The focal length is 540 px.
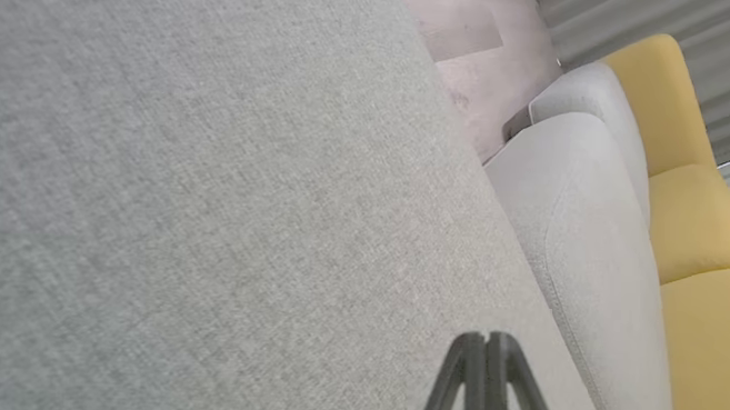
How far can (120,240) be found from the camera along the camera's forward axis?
0.501 ft

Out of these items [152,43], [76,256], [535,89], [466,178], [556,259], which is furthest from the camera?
[535,89]

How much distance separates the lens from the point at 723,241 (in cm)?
155.2

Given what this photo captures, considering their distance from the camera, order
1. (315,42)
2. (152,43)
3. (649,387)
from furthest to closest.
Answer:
(649,387) > (315,42) > (152,43)

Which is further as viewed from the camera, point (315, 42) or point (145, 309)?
point (315, 42)

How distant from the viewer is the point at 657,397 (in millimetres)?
741

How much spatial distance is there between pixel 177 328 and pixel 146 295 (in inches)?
0.45

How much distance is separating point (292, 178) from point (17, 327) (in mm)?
105

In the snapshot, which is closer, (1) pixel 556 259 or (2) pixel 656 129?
(1) pixel 556 259

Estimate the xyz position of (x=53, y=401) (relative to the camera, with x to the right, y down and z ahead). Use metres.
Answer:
(-0.067, 0.043, 0.125)

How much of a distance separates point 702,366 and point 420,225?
1118mm

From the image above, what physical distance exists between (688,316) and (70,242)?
4.877ft

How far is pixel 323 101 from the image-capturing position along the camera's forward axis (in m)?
0.252

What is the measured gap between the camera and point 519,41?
2.510 meters

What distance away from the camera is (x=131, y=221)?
15.7 centimetres

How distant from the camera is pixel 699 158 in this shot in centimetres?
242.1

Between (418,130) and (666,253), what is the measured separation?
1.649 meters

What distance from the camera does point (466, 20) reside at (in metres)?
1.891

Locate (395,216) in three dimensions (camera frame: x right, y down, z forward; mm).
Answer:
(14, 5, 259)

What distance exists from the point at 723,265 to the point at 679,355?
50.4 centimetres

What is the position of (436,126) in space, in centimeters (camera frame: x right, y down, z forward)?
(4.6, -5.0, 35.9)

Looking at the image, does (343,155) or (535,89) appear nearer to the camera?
(343,155)

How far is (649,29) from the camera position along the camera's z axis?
3141mm
